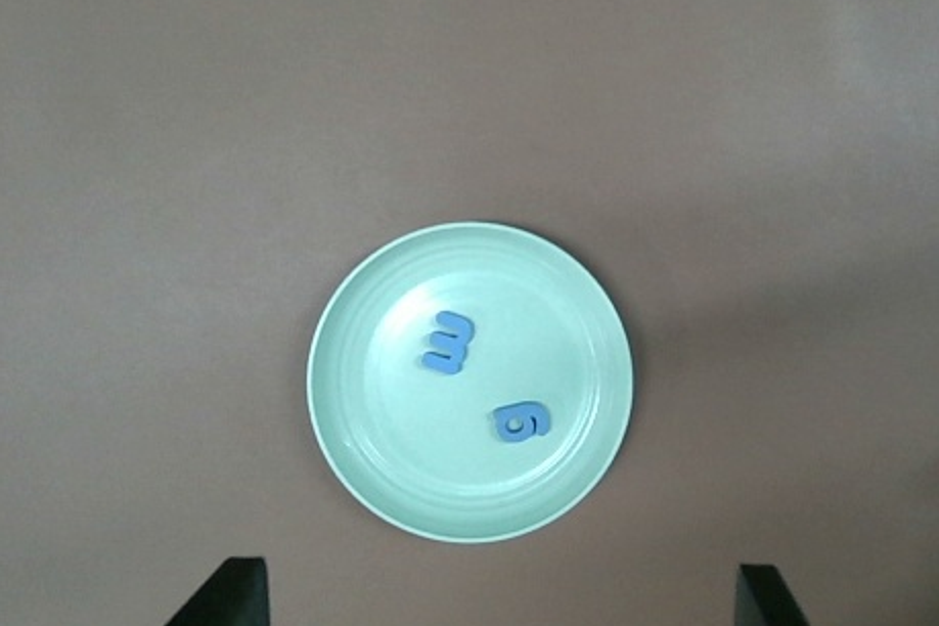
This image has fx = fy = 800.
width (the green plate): 20 centimeters
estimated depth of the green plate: 50 centimeters
